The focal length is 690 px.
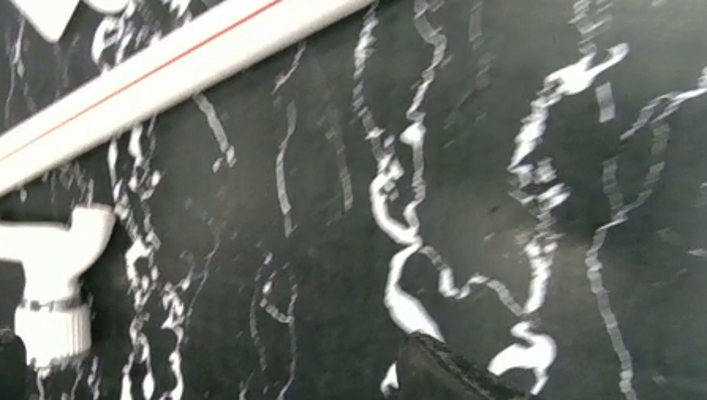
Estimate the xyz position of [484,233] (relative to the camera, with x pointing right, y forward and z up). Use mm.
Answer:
(46, 259, -13)

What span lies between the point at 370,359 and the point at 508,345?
5.6 centimetres

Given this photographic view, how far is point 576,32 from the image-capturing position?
0.237m

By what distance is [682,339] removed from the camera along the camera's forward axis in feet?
0.793

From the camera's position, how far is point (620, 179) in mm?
240

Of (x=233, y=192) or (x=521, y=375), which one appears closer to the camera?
(x=521, y=375)

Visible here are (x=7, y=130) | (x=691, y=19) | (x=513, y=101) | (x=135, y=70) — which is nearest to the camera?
(x=691, y=19)

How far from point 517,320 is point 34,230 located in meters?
0.231

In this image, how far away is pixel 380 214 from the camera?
0.273 m

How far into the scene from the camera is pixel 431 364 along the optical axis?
0.413 feet

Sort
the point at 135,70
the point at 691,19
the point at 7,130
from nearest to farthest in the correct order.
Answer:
the point at 691,19, the point at 135,70, the point at 7,130

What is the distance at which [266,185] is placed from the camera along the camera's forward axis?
28.9 cm

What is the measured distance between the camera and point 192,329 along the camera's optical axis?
319mm

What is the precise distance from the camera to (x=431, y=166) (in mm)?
262

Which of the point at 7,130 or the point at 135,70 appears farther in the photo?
the point at 7,130

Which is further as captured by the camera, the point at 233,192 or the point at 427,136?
the point at 233,192

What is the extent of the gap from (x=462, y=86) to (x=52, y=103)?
0.199 meters

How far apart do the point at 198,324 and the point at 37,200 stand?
0.112 m

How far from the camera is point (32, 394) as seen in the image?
37.5cm

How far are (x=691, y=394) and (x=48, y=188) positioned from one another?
295 mm

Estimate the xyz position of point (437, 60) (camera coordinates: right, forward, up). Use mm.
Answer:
(28, 254, 48)

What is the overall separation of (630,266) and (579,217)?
0.023 meters

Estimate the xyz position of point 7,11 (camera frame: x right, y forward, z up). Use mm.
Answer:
(-170, 324, 94)
